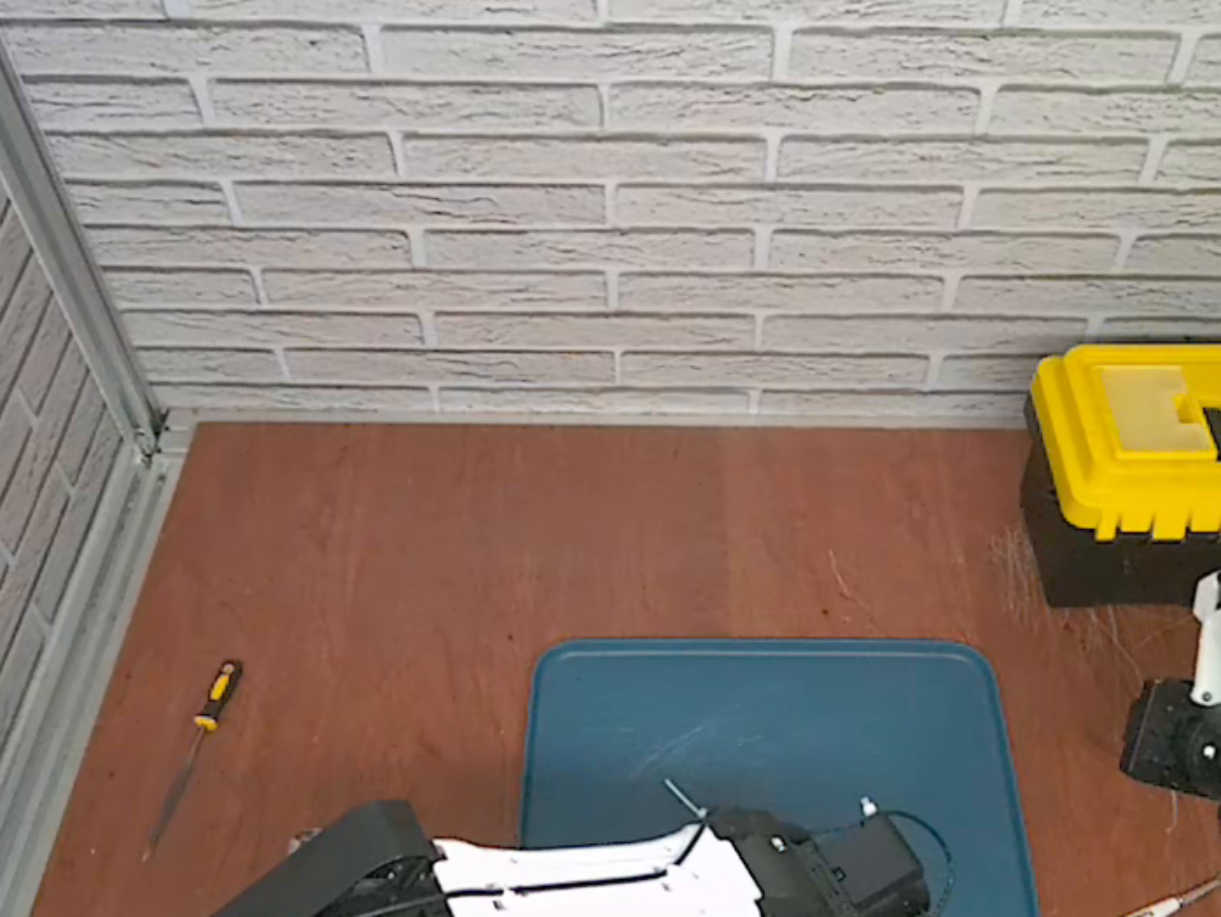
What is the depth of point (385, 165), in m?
1.051
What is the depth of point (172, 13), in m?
0.951
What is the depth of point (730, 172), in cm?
105.6
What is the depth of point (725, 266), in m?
1.132
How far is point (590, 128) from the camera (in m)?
1.024
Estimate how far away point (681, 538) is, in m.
1.144
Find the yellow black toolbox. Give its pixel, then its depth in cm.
(1151, 471), 97.2 cm
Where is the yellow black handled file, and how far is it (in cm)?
(221, 690), 103.1 cm
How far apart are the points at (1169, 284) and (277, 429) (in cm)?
84.8
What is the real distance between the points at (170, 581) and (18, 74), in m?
0.423
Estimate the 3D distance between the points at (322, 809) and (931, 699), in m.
0.499
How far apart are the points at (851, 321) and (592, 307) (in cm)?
24.0
